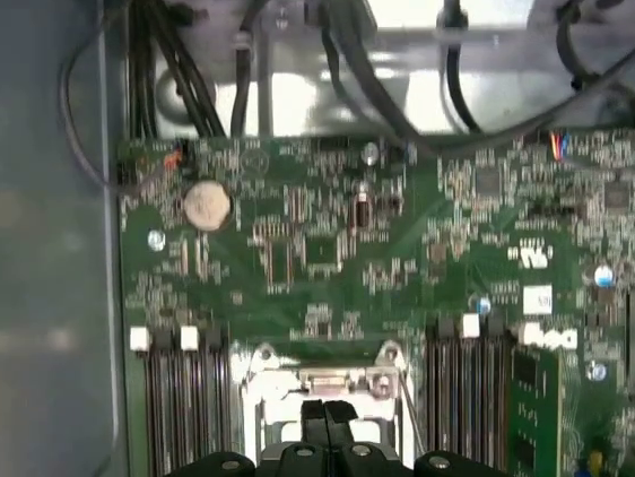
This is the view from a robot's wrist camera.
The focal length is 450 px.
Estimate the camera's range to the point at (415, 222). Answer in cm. Roughly 20.0 cm
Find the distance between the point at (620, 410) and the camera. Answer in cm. Roughly 20.5 cm
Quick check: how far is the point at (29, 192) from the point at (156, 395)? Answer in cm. Roughly 10.3 cm
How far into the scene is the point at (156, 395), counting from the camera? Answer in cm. Roughly 19.1 cm
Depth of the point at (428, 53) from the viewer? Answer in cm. Roughly 21.2 cm
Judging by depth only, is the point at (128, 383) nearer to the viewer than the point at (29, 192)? Nope
